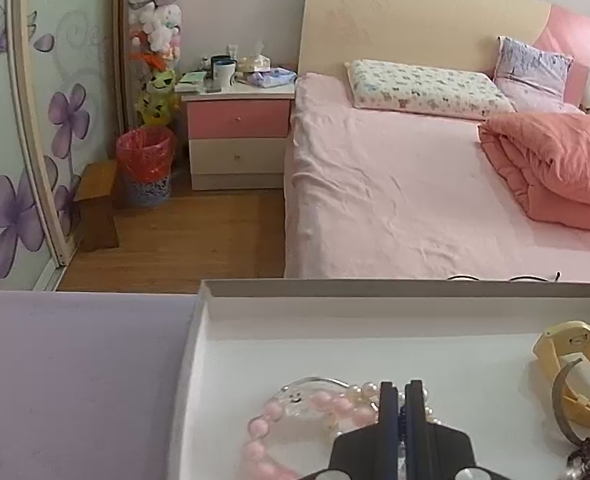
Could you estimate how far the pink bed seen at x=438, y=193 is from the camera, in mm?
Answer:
The depth is 1117 millimetres.
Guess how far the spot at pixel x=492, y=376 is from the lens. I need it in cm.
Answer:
Its depth is about 27 centimetres.
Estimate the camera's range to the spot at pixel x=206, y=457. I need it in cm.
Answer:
It's about 22 centimetres away.
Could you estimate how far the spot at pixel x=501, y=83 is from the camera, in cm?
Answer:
I'd estimate 181 centimetres.
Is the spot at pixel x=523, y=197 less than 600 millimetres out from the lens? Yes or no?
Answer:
no
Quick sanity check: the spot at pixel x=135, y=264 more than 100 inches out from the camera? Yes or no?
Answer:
no
